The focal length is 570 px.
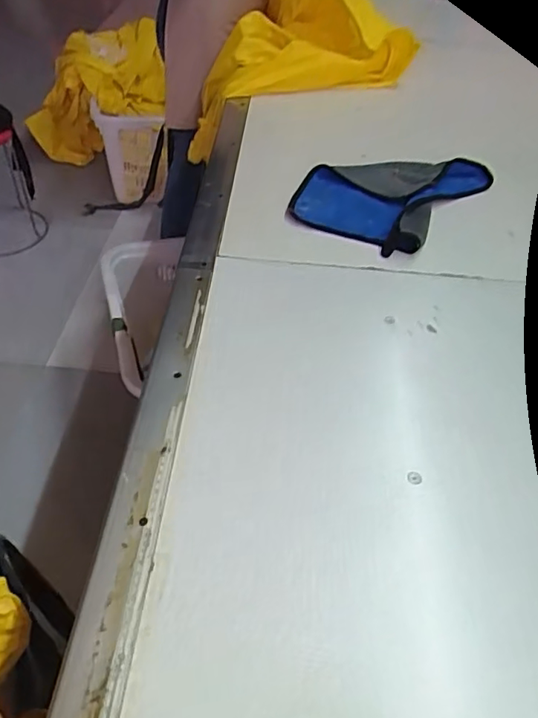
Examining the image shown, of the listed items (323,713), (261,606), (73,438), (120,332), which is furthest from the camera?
(73,438)

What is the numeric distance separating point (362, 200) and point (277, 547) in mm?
694

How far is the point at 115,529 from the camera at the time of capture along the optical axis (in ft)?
1.642

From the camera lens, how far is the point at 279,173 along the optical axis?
162.0 cm

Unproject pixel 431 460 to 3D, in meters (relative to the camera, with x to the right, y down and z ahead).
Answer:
(0.169, 0.106, 0.588)

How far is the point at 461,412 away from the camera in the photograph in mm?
646

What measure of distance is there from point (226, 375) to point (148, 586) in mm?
272

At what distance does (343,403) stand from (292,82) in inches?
43.59

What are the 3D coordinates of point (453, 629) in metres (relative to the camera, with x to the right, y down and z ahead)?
(0.152, 0.223, 0.465)

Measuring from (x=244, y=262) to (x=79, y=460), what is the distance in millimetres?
1117

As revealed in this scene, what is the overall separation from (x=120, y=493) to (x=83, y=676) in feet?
0.514

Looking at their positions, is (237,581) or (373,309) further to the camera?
(373,309)

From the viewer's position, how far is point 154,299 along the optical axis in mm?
2023

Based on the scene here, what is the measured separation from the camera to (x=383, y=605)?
48.2 centimetres

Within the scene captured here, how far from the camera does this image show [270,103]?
1.476m

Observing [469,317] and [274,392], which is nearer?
[274,392]

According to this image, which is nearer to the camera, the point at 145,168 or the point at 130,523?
the point at 130,523

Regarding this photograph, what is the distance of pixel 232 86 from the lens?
1.447 meters

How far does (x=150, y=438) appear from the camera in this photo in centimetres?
58.5

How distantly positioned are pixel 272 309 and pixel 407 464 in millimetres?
290

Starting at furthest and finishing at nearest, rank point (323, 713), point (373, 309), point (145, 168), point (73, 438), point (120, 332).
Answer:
1. point (145, 168)
2. point (73, 438)
3. point (120, 332)
4. point (373, 309)
5. point (323, 713)

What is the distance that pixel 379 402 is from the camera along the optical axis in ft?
2.136

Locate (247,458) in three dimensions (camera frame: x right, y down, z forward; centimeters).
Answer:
(-2.3, 10.5, 59.7)
